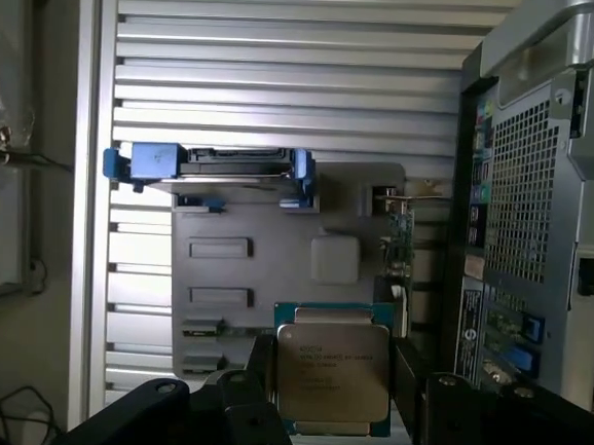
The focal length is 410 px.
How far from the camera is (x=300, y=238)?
377 millimetres

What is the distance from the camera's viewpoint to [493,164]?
0.313 meters

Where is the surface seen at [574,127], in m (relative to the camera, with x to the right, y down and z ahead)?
(0.153, -0.052, 0.221)

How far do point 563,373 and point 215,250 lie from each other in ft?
0.905

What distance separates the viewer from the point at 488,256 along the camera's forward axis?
0.311m

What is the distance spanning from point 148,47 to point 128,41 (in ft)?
0.066

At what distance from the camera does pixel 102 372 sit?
396 millimetres

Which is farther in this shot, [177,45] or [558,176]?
[177,45]

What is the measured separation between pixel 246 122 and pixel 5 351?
52.99 inches

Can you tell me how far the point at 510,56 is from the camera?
0.274 metres

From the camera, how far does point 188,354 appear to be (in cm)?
38.3

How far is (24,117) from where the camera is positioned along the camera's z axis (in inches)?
44.25

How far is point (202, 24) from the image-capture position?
1.269 feet

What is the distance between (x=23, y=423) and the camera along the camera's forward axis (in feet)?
4.156

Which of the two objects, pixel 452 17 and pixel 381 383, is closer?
pixel 381 383

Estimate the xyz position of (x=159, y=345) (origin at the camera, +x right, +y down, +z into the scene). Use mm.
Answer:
(-135, 121, 393)

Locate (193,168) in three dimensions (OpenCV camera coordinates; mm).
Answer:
(-59, -31, 231)

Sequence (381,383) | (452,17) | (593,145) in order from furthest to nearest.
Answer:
(452,17) → (593,145) → (381,383)

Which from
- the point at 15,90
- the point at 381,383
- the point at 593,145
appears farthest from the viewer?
the point at 15,90

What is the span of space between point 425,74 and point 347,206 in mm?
142

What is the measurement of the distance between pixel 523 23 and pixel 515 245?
5.55 inches

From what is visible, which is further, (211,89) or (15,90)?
(15,90)

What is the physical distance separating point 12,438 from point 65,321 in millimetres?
430
